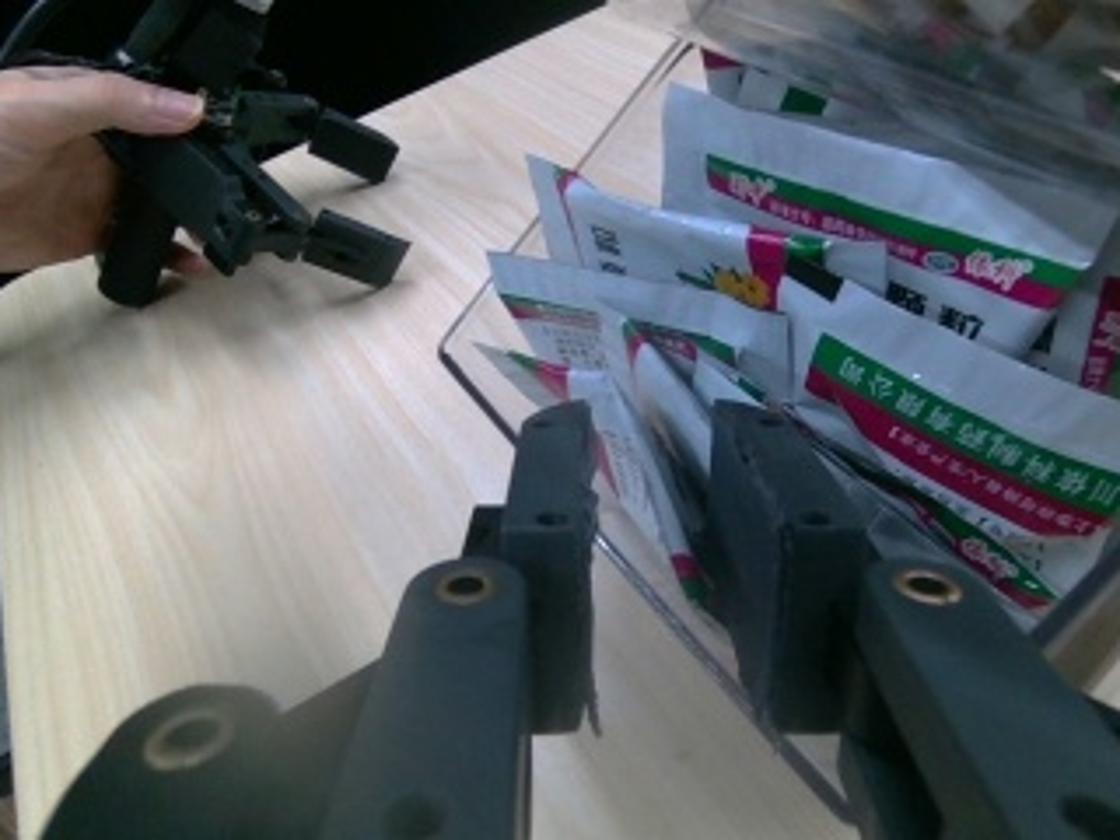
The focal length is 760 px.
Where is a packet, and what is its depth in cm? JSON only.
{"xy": [995, 236], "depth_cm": 10.5}
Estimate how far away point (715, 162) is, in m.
0.13
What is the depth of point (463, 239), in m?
0.35
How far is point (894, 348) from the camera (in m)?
0.12
